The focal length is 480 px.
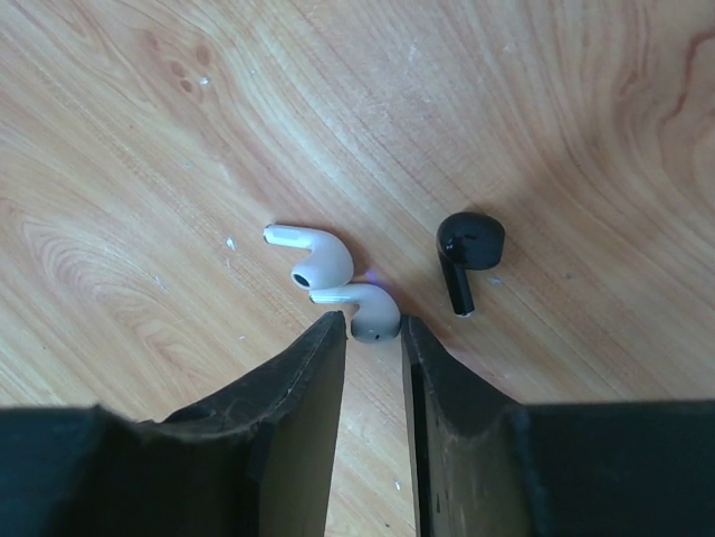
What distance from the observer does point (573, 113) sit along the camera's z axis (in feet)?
0.366

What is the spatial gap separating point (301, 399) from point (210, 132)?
0.101 m

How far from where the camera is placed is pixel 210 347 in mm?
190

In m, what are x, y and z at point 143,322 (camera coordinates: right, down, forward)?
(-0.086, 0.022, 0.200)

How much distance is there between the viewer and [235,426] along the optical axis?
0.066 m

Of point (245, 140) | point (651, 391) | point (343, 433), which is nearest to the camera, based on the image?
point (651, 391)

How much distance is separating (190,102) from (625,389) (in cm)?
15.6

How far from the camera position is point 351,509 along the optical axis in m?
0.193

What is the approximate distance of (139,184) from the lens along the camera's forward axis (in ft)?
0.568

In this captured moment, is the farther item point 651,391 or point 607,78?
point 651,391

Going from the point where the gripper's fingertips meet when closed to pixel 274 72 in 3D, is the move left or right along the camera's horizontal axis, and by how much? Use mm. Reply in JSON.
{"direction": "left", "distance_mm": 29}

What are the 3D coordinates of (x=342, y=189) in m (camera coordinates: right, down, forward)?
(-0.004, -0.023, 0.143)

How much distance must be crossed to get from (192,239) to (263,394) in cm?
10.3

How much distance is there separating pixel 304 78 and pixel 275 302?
7.4 centimetres

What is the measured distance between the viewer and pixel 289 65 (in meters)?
0.136

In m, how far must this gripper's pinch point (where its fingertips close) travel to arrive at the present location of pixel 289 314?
0.034

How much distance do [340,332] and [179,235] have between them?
0.076 m

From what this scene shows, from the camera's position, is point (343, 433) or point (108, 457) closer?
point (108, 457)

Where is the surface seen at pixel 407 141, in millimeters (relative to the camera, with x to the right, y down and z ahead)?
(14, -35, 130)

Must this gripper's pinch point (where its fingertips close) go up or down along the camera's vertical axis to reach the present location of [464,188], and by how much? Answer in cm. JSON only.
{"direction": "up", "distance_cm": 3.9}

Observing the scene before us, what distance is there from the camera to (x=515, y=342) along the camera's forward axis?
139mm

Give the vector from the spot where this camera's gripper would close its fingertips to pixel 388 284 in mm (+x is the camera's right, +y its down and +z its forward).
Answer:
(4, -12, -1)

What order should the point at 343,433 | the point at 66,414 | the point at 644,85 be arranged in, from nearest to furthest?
the point at 66,414, the point at 644,85, the point at 343,433

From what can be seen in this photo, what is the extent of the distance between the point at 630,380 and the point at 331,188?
0.103m

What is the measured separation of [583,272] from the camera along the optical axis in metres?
0.124

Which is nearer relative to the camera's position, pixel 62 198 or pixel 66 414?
pixel 66 414

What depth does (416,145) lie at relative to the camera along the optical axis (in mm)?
130
